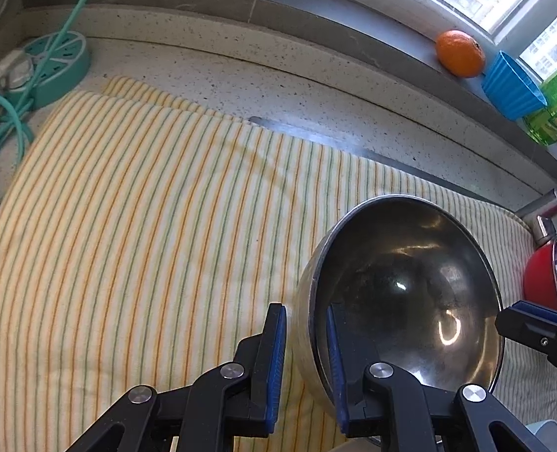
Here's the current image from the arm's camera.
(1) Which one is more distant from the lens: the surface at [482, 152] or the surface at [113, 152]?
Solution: The surface at [482, 152].
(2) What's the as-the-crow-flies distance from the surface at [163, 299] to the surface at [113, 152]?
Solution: 12.0cm.
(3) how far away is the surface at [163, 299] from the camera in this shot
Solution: 17.5cm.
